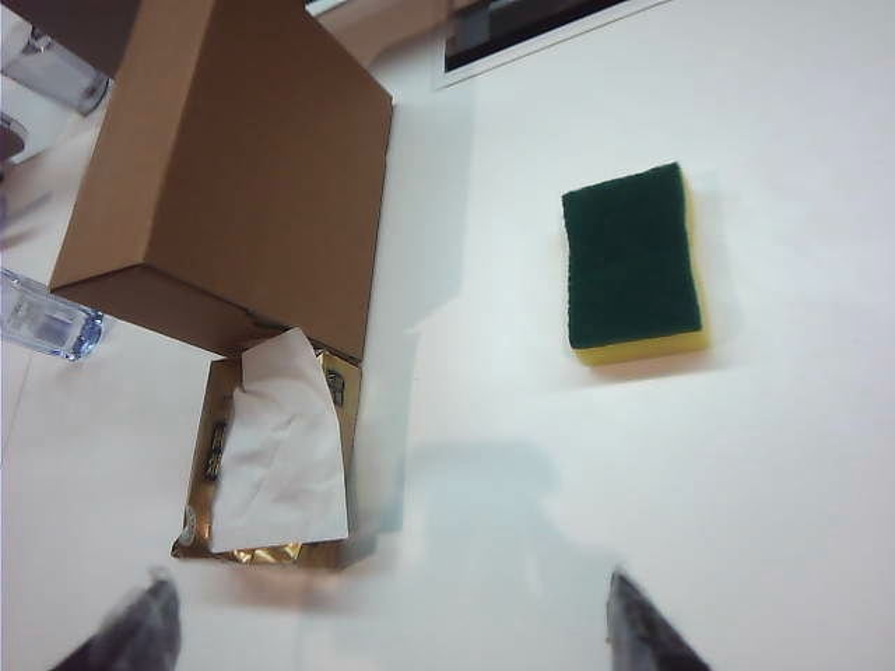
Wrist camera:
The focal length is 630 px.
Along the tool axis, the sponge located at (631, 257) sits beyond the tool tip by 26.3 centimeters.
From the lens, the tissue pack located at (274, 460) is about 39.1 centimeters away.
Relative to my fingers, the sponge located at (631, 257) is on my right.
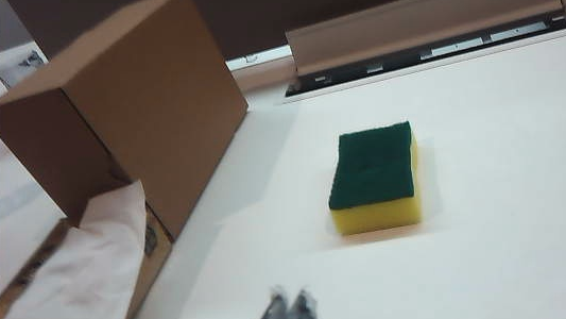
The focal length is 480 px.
Along the tool axis, the sponge located at (376, 179) sits beyond the tool tip by 24.7 centimeters.
Relative to my fingers, the sponge located at (376, 179) is on my right.
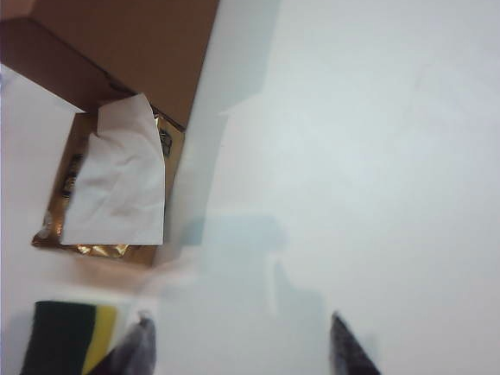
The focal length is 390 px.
Along the tool axis, the sponge located at (70, 337) sits beyond the tool tip by 14.6 centimeters.
Relative to my fingers, the sponge located at (70, 337) is on my left.
